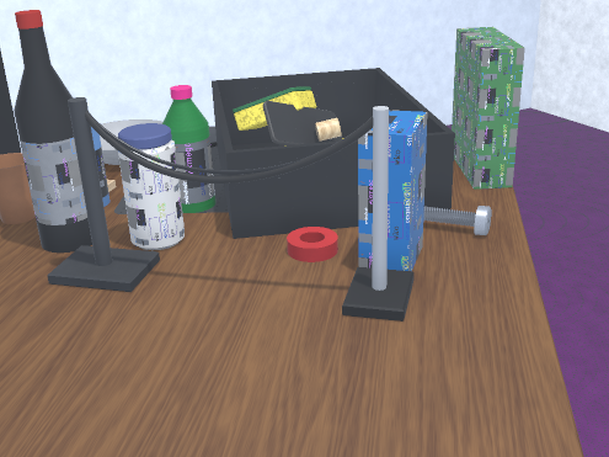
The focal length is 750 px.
Distance of the bottle at pixel [191, 148] from the lens?
a. 1050 millimetres
b. 1660 millimetres
a
Distance of the cylinder at pixel [327, 129] from the lens?
a. 1667 millimetres
b. 729 millimetres
c. 2522 millimetres
d. 1102 millimetres
d
Distance of point [442, 197] from the lens?
a. 1028 millimetres
b. 1963 millimetres
a
